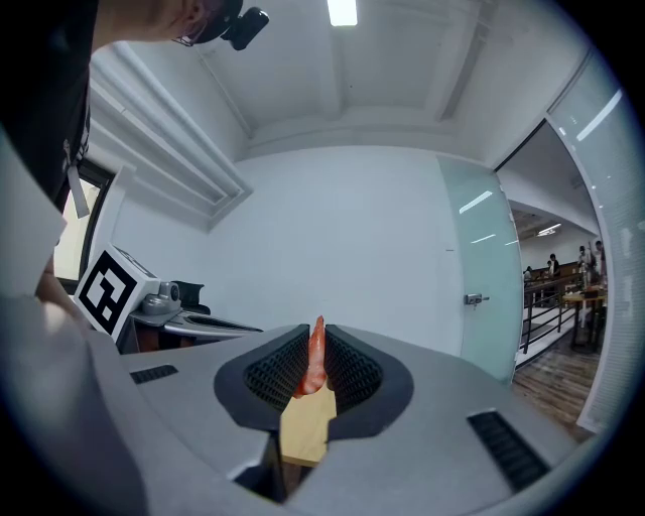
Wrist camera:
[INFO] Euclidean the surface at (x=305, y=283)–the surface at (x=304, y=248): 0.3 m
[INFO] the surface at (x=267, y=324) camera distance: 1.2 m
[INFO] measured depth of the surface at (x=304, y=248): 1.2 m
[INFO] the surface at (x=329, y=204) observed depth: 1.3 m
